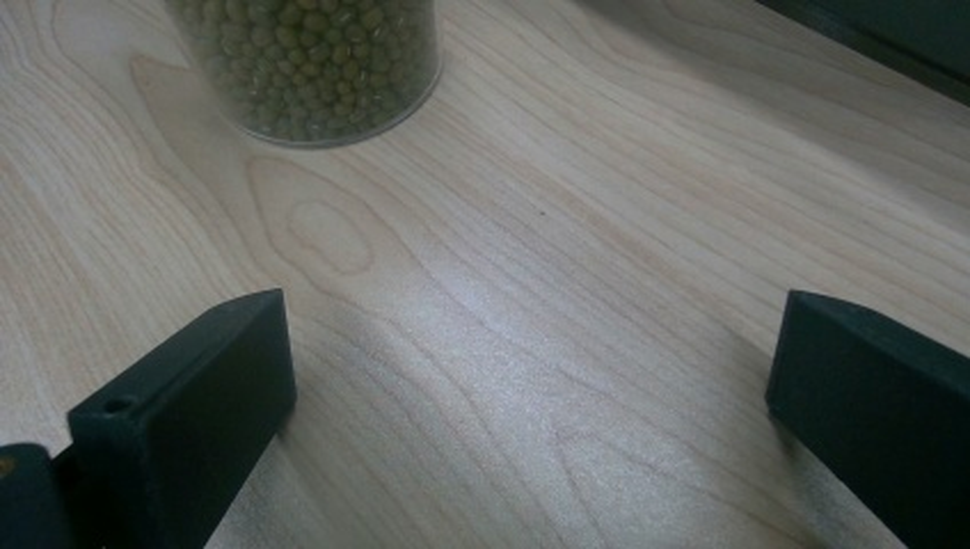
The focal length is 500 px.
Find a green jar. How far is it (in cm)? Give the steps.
Position in the image: (321, 67)
Endpoints: (207, 73), (438, 73)
Span in pixels = 438 − 207 = 231 px
Physical span ≈ 5.1 cm
Depth = focal length × physical span / span in pixels = 500 × 5.1 / 231 = 11.0 cm
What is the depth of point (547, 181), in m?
0.113
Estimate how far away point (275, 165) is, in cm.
11.8
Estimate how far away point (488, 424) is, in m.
0.089
